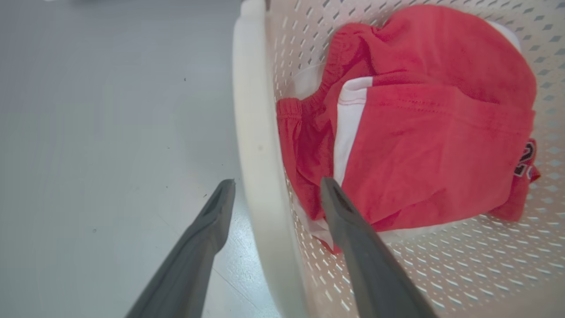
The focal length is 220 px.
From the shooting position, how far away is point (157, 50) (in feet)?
0.717

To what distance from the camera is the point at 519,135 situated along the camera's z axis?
148 mm

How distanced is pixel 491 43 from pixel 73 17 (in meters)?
0.392

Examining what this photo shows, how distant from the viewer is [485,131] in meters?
0.150

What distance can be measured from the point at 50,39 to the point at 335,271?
361 mm

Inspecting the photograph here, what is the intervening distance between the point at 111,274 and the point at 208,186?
0.472ft

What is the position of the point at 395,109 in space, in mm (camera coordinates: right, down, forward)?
(77, -28, 145)

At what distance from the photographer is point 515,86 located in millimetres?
158

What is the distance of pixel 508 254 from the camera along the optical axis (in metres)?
0.173

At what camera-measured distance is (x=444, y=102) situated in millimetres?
140

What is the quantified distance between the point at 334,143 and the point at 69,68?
281 millimetres

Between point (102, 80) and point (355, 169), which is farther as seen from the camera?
point (102, 80)

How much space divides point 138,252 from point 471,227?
344 millimetres

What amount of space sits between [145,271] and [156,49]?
9.20 inches

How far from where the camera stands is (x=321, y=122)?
0.179 metres

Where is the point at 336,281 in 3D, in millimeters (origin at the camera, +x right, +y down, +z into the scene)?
(41, 98, 161)

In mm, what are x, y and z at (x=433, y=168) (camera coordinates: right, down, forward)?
(104, 11, 146)

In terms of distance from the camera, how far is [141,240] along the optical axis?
22.5 centimetres

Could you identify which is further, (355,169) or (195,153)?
(195,153)

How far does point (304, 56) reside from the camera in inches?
7.22
